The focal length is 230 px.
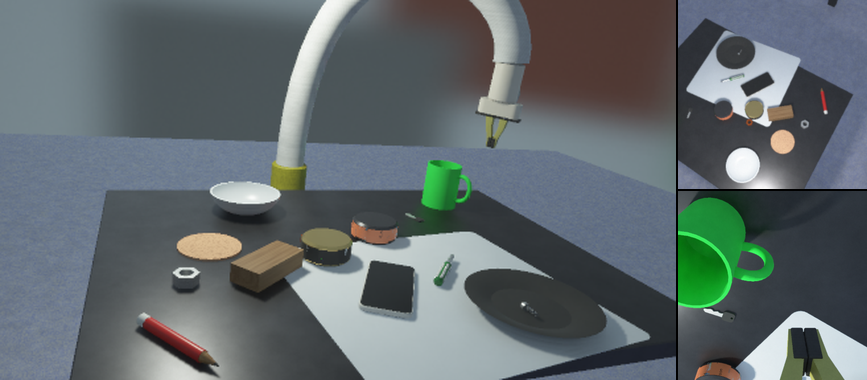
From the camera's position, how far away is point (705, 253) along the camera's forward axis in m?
0.282

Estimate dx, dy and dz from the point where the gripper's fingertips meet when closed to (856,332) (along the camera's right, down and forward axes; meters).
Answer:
(0.113, 0.042, 0.219)

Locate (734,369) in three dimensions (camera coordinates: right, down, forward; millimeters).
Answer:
(-70, 156, 416)

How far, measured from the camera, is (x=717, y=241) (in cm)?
18.1

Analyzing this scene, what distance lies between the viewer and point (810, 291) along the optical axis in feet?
1.039

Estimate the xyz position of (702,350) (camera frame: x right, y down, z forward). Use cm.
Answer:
(-12.6, 11.6, 39.9)

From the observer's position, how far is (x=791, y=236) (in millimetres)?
271

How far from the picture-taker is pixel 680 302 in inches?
8.24

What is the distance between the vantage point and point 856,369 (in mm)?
415

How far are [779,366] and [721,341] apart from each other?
118mm

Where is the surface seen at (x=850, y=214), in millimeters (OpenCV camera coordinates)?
(87, -79, 254)

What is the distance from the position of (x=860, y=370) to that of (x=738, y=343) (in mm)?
227

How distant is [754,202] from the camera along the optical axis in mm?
248

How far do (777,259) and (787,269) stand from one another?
20 millimetres

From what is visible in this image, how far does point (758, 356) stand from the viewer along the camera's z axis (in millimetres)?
404

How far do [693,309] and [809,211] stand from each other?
22.0 centimetres

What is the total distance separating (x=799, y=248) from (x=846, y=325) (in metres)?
0.154

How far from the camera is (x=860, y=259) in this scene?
28.6cm

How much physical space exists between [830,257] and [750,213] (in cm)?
11.3
